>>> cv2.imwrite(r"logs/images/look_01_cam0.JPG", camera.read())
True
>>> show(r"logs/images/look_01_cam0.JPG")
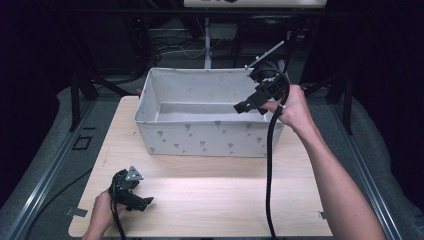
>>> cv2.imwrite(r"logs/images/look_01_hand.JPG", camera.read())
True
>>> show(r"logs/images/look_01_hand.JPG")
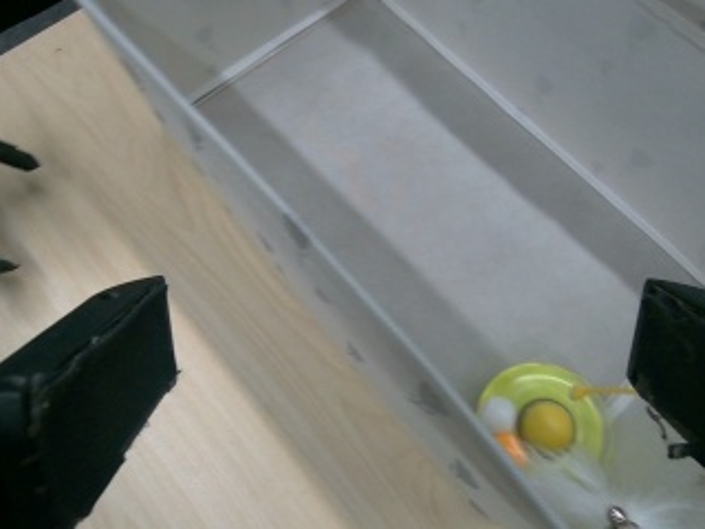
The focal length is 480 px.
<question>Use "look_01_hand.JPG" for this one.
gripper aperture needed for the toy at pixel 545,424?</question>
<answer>about 3.5 cm</answer>
